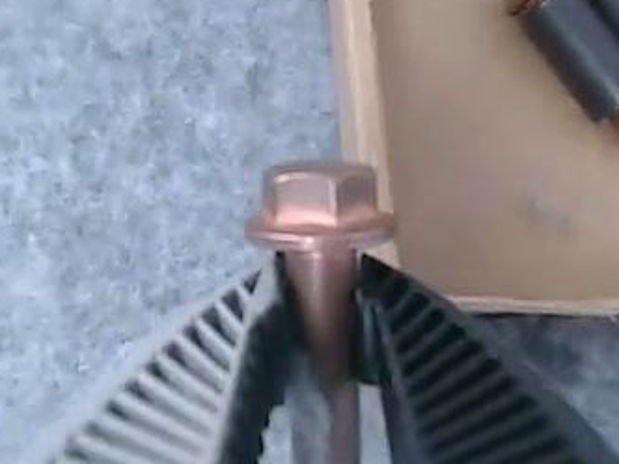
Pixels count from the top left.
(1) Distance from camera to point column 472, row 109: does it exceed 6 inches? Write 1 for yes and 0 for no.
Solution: 1
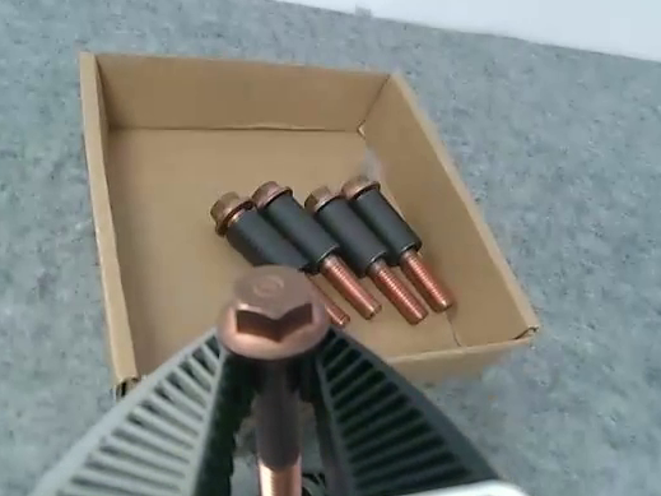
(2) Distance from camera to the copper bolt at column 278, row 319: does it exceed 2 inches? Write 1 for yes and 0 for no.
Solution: 1
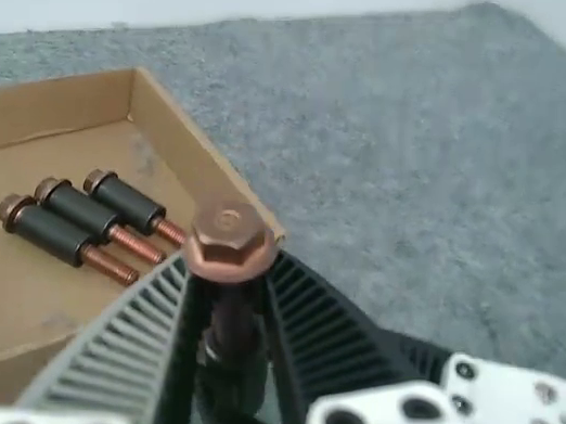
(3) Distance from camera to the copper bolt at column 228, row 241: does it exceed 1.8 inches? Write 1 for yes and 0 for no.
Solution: 1
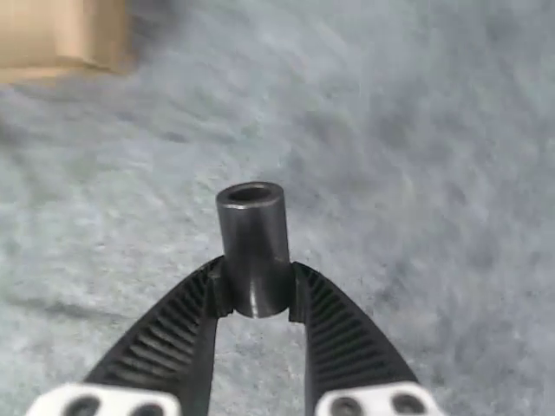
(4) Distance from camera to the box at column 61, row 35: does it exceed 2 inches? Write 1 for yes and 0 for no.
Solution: 1
